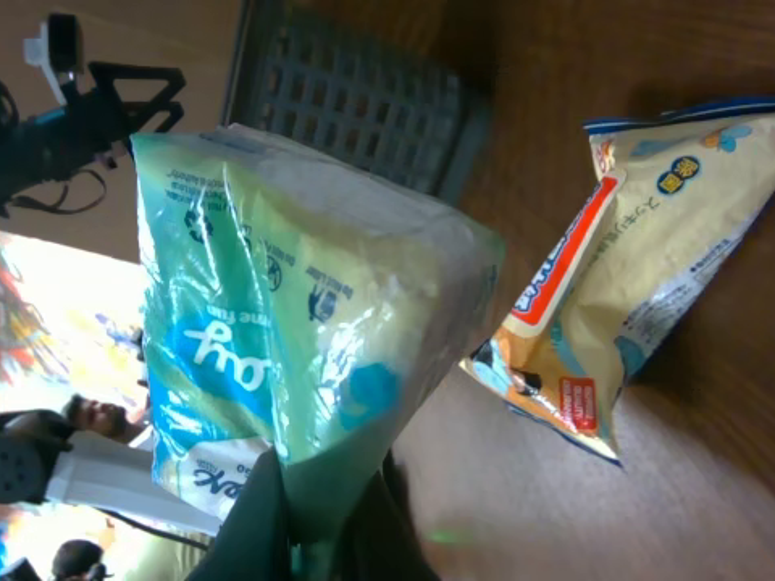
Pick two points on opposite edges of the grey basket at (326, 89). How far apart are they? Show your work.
Actual size ≈ 27.9 cm
Edges: (237, 55), (482, 144)
Apparent size = √((482 - 237)² + (144 - 55)²) = 261 px
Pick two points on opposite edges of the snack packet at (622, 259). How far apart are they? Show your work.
Actual size ≈ 19.3 cm
Edges: (525, 414), (720, 103)
Apparent size = √((720 - 525)² + (414 - 103)²) = 367 px
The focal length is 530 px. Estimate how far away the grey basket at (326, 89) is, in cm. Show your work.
Depth = focal length · actual size / apparent size = 530 · 27.9 / 261 = 56.7 cm
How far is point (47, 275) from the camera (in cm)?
250.3
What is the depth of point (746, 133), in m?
0.237
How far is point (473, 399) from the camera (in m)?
0.486
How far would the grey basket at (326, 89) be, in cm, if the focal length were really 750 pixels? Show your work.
Depth = focal length · actual size / apparent size = 750 · 27.9 / 261 = 80.2 cm
